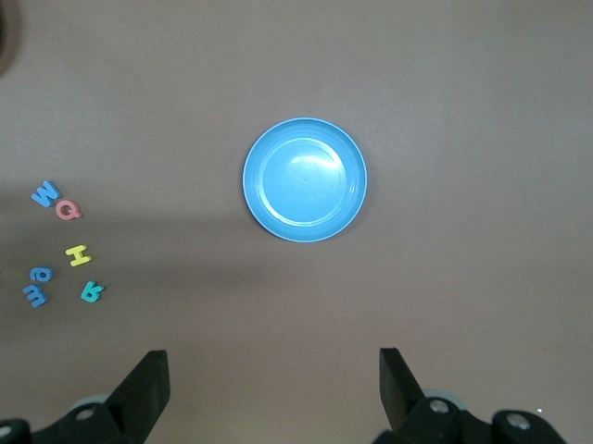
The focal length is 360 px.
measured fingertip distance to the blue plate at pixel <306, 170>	44.8 centimetres
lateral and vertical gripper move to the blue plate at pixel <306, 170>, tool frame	right by 2.8 centimetres, then up by 9.6 centimetres
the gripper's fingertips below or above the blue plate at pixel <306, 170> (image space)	below
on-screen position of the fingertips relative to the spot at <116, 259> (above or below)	below
